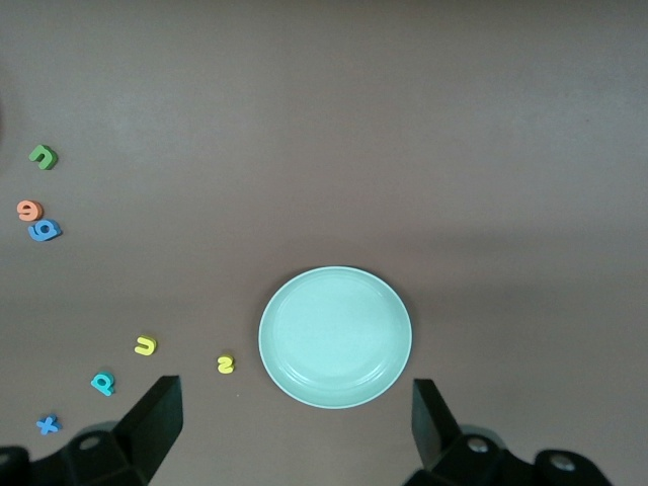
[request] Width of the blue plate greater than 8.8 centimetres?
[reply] Yes.
